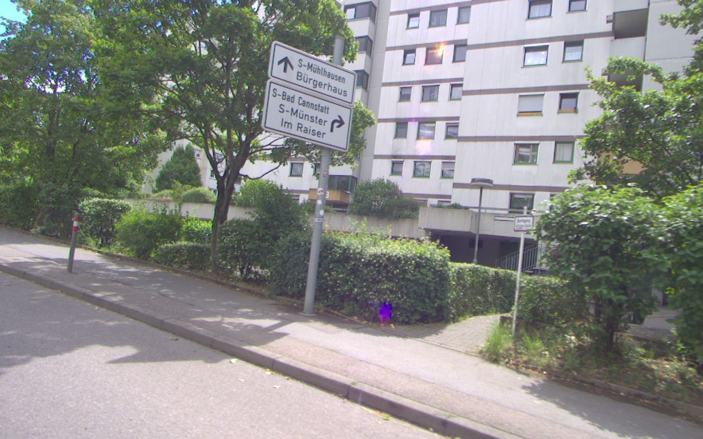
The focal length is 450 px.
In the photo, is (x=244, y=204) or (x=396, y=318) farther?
(x=244, y=204)

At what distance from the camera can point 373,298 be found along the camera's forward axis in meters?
7.38

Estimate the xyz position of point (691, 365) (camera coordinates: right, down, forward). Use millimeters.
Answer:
(4166, 1718, 5184)

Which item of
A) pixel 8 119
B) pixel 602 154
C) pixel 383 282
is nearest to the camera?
pixel 383 282

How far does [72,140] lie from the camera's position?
592 inches

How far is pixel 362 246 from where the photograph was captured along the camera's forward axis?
305 inches

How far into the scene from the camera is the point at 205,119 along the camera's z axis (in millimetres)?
9760

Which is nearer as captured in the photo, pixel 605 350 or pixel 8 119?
pixel 605 350

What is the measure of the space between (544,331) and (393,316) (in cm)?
241

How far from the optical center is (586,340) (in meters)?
5.80

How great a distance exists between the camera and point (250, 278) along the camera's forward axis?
10.0 meters

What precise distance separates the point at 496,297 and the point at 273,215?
5.26 metres

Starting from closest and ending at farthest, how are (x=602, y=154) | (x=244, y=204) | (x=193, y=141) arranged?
(x=602, y=154) < (x=193, y=141) < (x=244, y=204)

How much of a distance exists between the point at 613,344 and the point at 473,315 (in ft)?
10.2

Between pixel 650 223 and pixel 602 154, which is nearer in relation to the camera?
pixel 650 223

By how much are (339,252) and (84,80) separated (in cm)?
1305

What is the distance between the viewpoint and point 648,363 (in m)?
5.26

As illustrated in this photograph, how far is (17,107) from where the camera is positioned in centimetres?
1593

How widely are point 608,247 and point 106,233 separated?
1413 centimetres

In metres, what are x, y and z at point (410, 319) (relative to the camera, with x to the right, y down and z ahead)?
(0.99, 1.60, 7.45)

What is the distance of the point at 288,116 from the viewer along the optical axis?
23.5ft

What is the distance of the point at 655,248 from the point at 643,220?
38 cm

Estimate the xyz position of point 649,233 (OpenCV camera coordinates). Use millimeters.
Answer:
(3314, 143, 4798)
